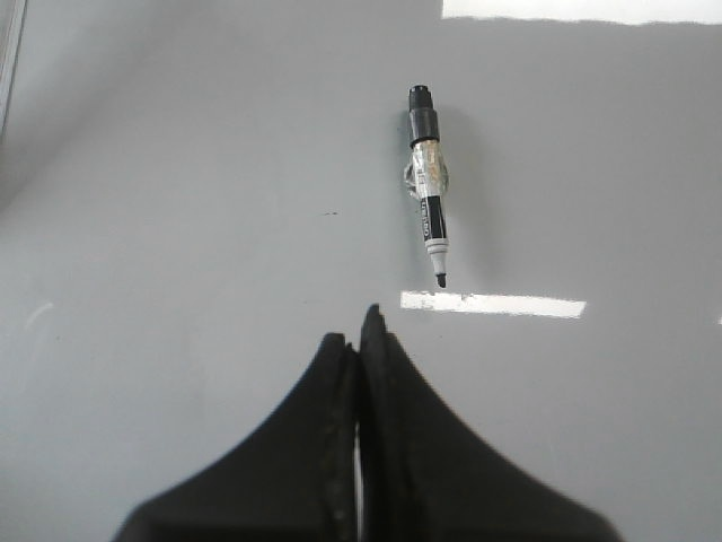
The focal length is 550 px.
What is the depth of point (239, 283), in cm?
37.0
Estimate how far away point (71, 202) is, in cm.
37.9
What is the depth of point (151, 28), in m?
0.402
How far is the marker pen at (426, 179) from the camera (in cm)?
37.3
